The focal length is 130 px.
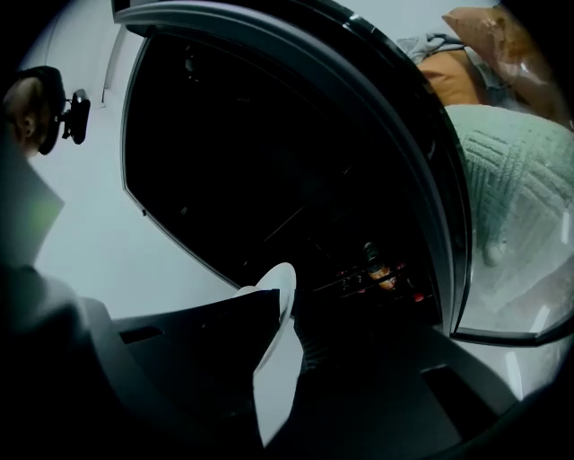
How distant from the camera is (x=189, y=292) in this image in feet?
1.49

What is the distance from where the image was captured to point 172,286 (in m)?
0.42

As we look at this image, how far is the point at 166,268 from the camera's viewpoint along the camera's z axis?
43.7 cm

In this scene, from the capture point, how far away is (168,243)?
1.597ft

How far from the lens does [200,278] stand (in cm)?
51.3

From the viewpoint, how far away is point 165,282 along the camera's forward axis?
40.8cm

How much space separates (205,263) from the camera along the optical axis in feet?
1.82

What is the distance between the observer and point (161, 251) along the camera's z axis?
0.45 meters

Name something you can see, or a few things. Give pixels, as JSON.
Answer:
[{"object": "plate", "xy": [276, 359]}, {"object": "pale green knitted cloth", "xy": [515, 198]}, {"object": "fridge", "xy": [268, 162]}]
